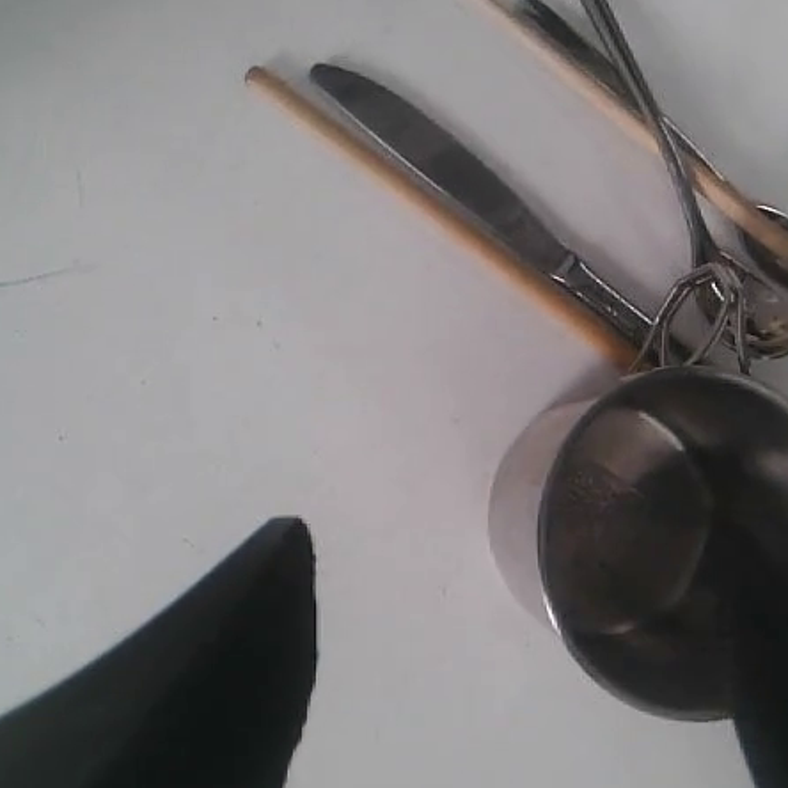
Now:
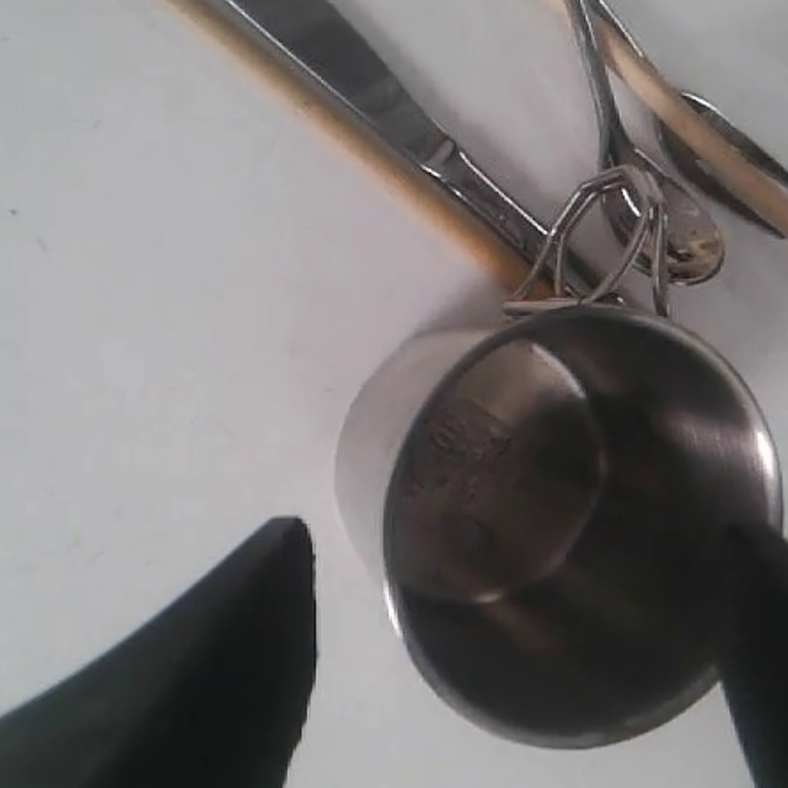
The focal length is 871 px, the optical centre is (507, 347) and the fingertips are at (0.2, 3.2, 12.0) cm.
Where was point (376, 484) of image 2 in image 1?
[527, 512]
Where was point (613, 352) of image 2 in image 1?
[707, 411]
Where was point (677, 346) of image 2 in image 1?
[758, 399]
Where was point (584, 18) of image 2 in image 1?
[674, 154]
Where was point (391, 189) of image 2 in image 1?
[524, 292]
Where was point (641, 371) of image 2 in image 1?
[732, 424]
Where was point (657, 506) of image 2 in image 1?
[755, 539]
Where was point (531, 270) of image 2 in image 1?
[640, 352]
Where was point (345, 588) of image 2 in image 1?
[498, 617]
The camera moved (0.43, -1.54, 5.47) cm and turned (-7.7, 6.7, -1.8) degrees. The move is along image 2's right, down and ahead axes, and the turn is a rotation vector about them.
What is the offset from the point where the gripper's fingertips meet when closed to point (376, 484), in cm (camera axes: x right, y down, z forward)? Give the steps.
Match in image 1: (527, 512)
Lens distortion: small
Without the rotation = (527, 512) rotated by (7.7, -6.7, 1.8) degrees = (422, 392)
Parallax in y = 392 - 484 = -92 px
Pixels from centre = 392 - 347 = 45 px
Depth = (focal length * move down - pixels from centre * move ahead) / parallax = (871 * (-1.54) - 45 * 5.47) / (-92) = (-1341.34 - 246.15) / (-92) = -1587.49 / (-92) = 17.3 cm
Right of the camera = (x - centre x) * depth / focal length = (376 - 507) * 17.3 / 871 = -2.6 cm
Down from the camera = (y - centre y) * depth / focal length = (484 - 347) * 17.3 / 871 = 2.7 cm
From the fingertips = (right, down, depth) - fingertips = (-2.6, 2.7, 17.3) - (0.2, 3.2, 12.0) = (-2.8, -0.5, 5.3) cm
Between the fingers? no
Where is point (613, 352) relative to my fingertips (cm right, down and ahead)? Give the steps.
Match in image 1: (707, 411)
Lens distortion: small
Without the rotation = (707, 411) rotated by (7.7, -6.7, 1.8) degrees = (602, 298)
Parallax in y = 298 - 352 = -54 px
Pixels from centre = 298 - 347 = -49 px
Depth = (focal length * move down - pixels from centre * move ahead) / parallax = (871 * (-1.54) - (-49) * 5.47) / (-54) = (-1341.34 - (-268.03)) / (-54) = -1073.31 / (-54) = 19.9 cm
Right of the camera = (x - centre x) * depth / focal length = (613 - 507) * 19.9 / 871 = 2.4 cm
Down from the camera = (y - centre y) * depth / focal length = (352 - 347) * 19.9 / 871 = 0.1 cm
From the fingertips = (right, down, depth) - fingertips = (2.4, 0.1, 19.9) - (0.2, 3.2, 12.0) = (2.2, -3.1, 7.9) cm
Between the fingers? no
